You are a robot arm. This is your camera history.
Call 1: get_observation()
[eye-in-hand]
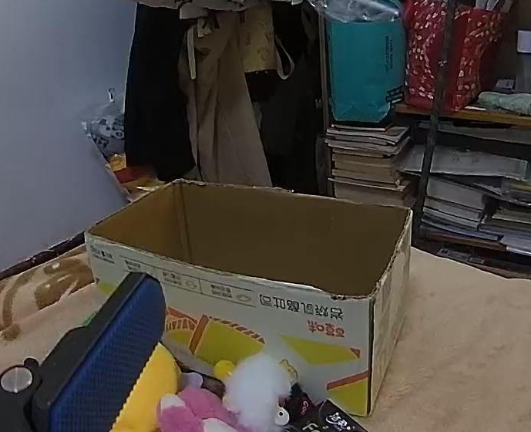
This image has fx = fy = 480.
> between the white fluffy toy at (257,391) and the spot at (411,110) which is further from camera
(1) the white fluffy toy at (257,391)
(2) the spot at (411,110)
2
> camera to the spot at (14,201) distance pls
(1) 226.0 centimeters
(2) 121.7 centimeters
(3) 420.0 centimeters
2
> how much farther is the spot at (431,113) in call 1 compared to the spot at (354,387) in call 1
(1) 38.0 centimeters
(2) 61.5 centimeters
2
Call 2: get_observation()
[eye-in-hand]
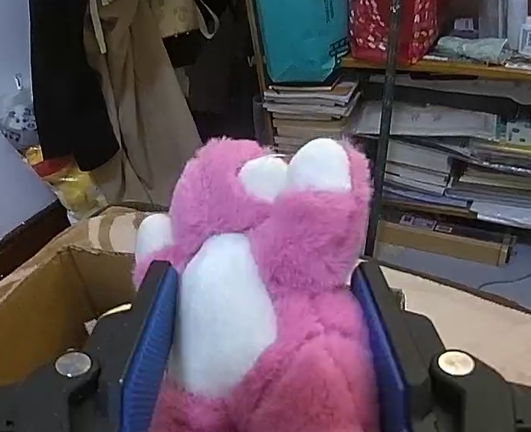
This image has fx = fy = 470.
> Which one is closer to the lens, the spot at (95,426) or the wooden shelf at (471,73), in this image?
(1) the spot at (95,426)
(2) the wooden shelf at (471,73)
1
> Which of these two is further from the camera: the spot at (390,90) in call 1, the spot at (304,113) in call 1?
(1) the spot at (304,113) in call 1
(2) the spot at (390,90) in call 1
1
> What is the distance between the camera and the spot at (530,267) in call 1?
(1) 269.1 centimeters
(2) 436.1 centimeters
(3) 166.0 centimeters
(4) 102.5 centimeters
4
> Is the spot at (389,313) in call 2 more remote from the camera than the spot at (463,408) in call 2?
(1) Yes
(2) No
1
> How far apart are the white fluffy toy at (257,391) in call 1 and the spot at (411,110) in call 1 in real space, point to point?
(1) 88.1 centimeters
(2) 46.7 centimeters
1
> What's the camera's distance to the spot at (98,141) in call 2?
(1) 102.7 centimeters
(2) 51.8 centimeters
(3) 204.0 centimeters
1
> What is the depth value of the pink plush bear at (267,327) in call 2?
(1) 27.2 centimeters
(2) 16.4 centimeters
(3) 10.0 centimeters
3
